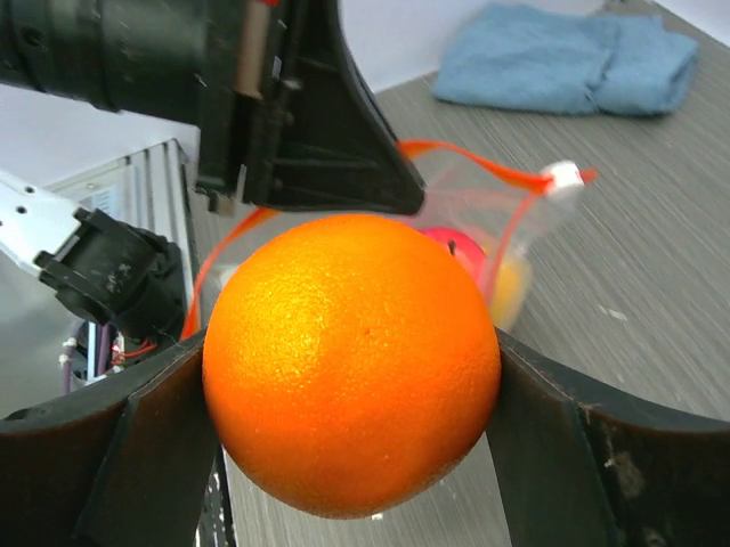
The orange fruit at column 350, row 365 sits 3.6 in from the camera.
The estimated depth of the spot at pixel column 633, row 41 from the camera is 22.1 in.
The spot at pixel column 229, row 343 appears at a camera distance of 3.9 in.
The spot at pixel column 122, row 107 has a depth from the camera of 6.3 in.
